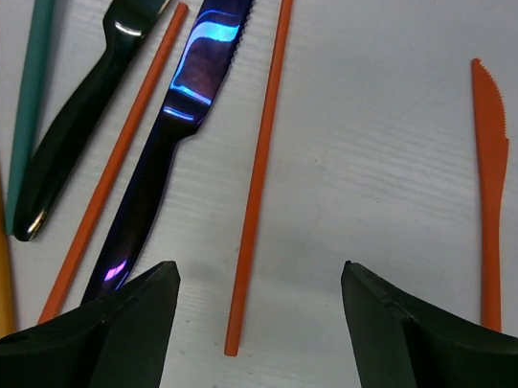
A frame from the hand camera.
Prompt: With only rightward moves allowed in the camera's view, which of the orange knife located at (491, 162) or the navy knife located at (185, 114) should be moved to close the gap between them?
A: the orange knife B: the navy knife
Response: B

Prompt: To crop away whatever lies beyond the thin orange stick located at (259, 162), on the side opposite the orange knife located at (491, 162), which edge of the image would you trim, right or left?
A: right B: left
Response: B

